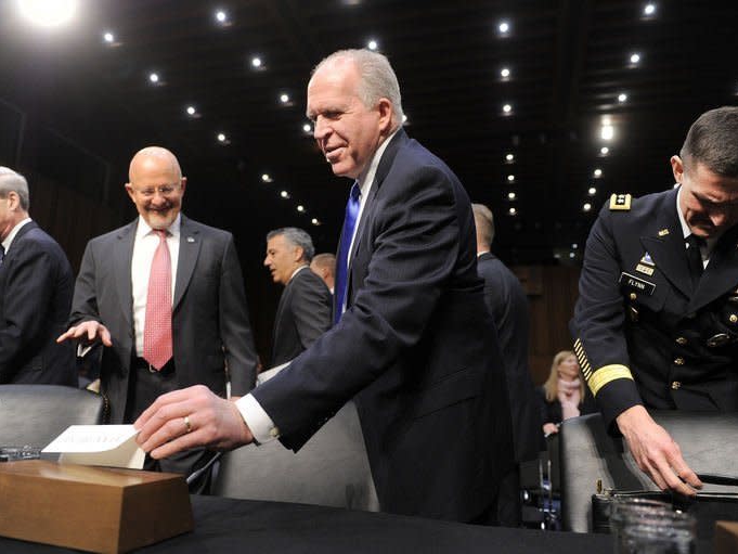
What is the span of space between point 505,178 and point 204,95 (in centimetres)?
494

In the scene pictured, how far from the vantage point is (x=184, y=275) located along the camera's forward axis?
2284mm

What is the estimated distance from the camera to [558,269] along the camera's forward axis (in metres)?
13.9

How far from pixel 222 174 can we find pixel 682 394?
9704 mm

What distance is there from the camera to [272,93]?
26.3 feet

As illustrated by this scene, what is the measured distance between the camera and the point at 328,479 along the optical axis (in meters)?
1.29

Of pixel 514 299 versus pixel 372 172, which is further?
pixel 514 299

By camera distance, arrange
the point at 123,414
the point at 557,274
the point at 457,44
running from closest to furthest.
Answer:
the point at 123,414
the point at 457,44
the point at 557,274

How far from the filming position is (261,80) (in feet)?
25.2

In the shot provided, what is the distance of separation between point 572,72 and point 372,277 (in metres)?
6.89

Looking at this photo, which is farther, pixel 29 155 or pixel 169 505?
pixel 29 155

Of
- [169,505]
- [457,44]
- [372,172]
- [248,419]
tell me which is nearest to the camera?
[169,505]

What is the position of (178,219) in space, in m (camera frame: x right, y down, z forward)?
(-0.73, -0.22, 2.44)

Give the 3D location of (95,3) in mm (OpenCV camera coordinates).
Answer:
(-2703, -2703, 6314)

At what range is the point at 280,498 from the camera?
4.22 ft

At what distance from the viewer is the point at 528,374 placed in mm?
2979

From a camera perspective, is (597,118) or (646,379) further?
(597,118)

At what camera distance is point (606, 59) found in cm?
699

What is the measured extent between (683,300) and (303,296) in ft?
8.10

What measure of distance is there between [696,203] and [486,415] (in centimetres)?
69

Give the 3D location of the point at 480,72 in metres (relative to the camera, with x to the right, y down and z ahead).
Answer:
(1.29, -2.37, 7.44)

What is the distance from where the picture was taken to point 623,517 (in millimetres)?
616

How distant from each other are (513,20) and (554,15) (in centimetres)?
40
